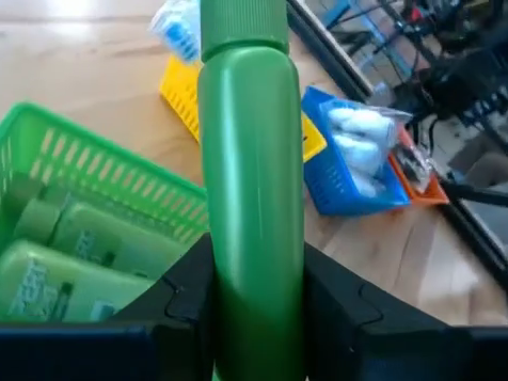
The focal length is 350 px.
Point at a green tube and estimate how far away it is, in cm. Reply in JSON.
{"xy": [250, 110], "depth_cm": 7.4}
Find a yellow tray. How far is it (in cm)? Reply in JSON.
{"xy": [180, 75], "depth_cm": 30.5}
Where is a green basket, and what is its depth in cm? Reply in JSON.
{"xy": [38, 145], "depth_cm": 19.1}
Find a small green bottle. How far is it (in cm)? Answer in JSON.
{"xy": [31, 284], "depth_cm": 14.2}
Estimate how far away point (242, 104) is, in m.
0.074
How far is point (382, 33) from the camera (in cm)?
153.3
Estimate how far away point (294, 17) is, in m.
0.661
